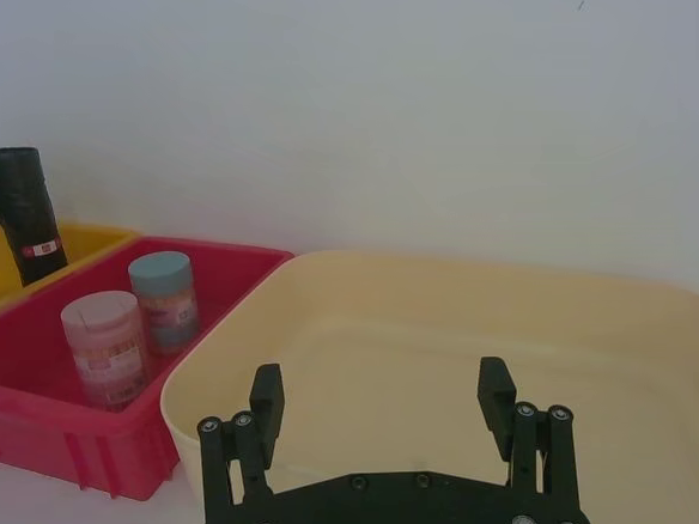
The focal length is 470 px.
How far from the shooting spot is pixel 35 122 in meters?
0.506

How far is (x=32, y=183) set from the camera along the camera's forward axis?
1.425ft

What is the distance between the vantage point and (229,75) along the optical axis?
426 millimetres

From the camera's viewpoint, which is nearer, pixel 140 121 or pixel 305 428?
pixel 305 428

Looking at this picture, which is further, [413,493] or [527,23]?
[527,23]

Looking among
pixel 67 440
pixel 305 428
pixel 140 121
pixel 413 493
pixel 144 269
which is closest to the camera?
pixel 413 493

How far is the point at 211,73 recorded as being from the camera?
430mm

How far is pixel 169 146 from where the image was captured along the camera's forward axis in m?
0.473

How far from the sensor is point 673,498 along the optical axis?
270mm

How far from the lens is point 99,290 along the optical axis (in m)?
0.437

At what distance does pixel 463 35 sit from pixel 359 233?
0.190 m

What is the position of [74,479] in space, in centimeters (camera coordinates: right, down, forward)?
(-17.1, 13.6, 29.3)

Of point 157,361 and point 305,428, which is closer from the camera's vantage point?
point 305,428

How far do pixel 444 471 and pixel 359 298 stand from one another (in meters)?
0.182

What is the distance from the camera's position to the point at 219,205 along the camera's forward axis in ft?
1.585

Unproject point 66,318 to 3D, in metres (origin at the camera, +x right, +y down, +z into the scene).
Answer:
(-0.191, 0.039, 0.321)

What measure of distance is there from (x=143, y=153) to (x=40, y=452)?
303 mm

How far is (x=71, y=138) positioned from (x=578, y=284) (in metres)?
0.517

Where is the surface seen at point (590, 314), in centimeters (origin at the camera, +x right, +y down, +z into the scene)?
(19.8, 4.3, 37.9)

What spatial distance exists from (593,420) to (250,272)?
32.0 centimetres

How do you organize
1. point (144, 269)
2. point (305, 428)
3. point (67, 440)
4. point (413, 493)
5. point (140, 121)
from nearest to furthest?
1. point (413, 493)
2. point (67, 440)
3. point (305, 428)
4. point (144, 269)
5. point (140, 121)

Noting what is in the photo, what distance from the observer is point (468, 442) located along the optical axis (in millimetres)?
315

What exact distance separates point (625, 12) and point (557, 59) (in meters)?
0.051
